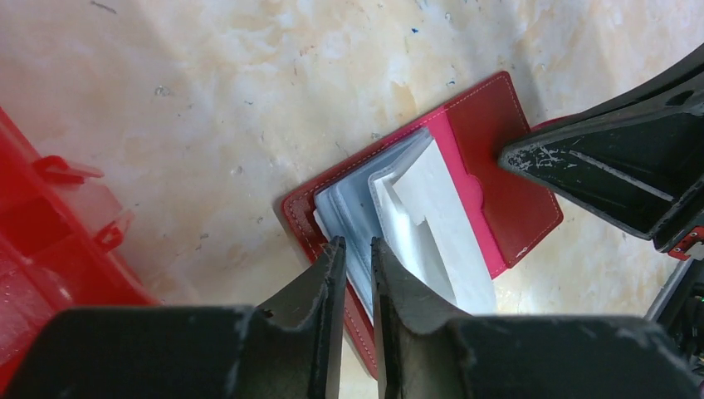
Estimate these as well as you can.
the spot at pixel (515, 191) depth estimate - 22.3 centimeters
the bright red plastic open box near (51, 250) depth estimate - 5.5 centimeters
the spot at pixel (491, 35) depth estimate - 20.9 centimeters
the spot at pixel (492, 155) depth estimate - 21.2 centimeters
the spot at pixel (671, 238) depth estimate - 15.9 centimeters
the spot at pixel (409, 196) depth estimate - 14.8 centimeters
